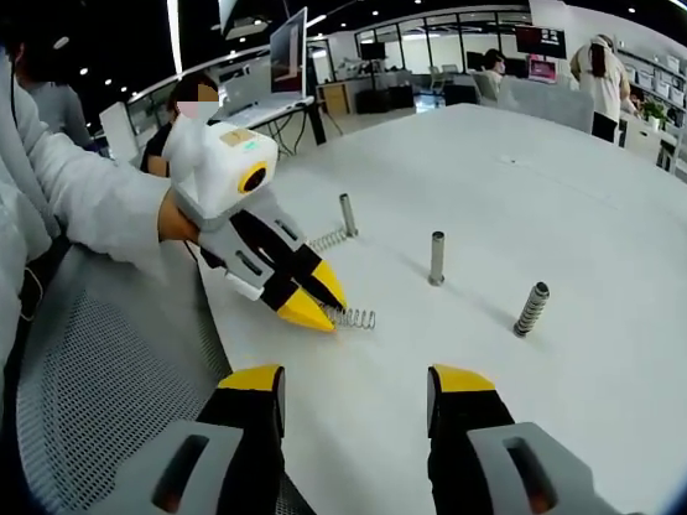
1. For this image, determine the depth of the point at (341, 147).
26.1 inches
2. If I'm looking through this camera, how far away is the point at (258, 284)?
7.6 inches
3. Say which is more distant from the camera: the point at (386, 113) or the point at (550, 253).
the point at (386, 113)
